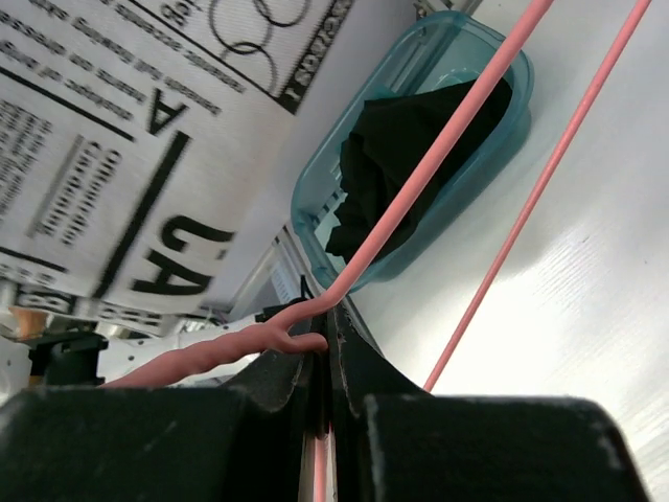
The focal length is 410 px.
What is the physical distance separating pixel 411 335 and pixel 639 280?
0.255 m

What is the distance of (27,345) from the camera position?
0.448m

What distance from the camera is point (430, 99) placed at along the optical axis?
44.6 centimetres

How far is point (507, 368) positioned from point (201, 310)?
0.619 meters

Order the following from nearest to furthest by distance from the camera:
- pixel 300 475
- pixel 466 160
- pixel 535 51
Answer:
1. pixel 300 475
2. pixel 466 160
3. pixel 535 51

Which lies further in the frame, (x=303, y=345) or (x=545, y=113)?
(x=545, y=113)

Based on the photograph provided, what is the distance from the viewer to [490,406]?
0.108ft

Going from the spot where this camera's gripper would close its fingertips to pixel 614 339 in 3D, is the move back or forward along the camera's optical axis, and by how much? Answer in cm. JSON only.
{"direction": "forward", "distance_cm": 21.8}

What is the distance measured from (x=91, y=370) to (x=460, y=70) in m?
0.599

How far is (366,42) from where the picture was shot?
0.614 m

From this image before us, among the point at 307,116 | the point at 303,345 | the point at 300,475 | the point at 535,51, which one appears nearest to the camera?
the point at 300,475

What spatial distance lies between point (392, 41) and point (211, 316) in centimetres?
61.9

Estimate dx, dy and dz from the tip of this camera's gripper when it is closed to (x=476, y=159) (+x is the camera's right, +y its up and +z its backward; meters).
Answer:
(0.151, 0.119, -0.276)

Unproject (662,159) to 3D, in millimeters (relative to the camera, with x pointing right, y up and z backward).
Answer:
(302, 88, -373)

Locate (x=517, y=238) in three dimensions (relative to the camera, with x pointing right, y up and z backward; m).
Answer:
(0.206, 0.017, -0.457)

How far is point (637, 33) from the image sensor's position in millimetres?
414

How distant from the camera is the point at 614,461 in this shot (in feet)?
0.101

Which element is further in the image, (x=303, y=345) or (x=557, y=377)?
(x=557, y=377)

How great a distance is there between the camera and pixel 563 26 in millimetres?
475

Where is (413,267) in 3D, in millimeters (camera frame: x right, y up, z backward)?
(107, -17, -555)

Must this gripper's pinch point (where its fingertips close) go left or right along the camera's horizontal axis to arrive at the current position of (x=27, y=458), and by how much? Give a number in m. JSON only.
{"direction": "left", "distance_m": 0.019}

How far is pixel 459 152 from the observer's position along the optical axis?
17.11 inches

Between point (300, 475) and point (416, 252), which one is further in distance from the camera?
point (416, 252)

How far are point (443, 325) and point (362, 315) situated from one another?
14.0 cm

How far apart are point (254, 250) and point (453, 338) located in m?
0.466

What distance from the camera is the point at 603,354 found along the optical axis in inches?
14.59

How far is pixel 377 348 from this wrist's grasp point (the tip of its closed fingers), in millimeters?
441
